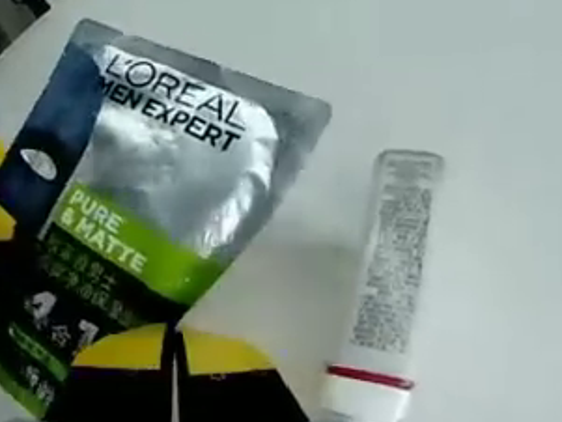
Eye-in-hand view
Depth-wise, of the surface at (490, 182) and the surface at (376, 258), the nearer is the surface at (376, 258).
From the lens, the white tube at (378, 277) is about 11.9 centimetres away.
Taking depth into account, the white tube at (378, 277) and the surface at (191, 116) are 8.2 centimetres apart.
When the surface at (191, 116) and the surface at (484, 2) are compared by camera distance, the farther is the surface at (484, 2).
